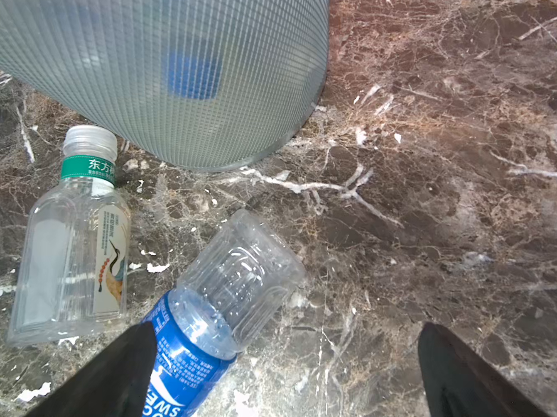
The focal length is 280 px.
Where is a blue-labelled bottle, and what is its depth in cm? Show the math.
Location: (231, 290)
Edge pixels: (168, 291), (241, 351)
Size in pixels = √((241 - 168)² + (351 - 291)²) = 94 px
Real size ≈ 5.8 cm
Depth = focal length × real size / size in pixels = 280 × 5.8 / 94 = 17.3 cm
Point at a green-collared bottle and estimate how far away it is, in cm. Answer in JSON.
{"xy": [70, 302], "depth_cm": 18.9}
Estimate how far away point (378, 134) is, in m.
0.24
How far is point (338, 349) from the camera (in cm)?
20.2
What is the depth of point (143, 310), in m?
0.24
